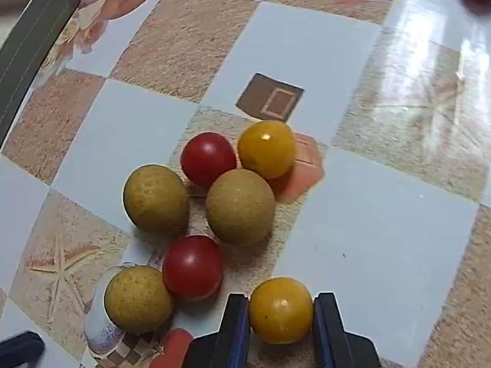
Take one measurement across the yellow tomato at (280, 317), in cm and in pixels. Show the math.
Actual span ≈ 2.2 cm
Endpoints: (280, 277), (280, 345)
Span in pixels = 345 − 277 = 68 px
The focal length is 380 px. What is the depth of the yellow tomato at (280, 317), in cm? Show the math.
Depth = focal length × actual span / span in pixels = 380 × 2.2 / 68 = 12.3 cm
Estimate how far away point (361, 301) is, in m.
0.132
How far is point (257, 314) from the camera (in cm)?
11.7
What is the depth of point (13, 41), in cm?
17.6
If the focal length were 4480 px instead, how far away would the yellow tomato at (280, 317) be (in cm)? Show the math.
Depth = focal length × actual span / span in pixels = 4480 × 2.2 / 68 = 144.9 cm
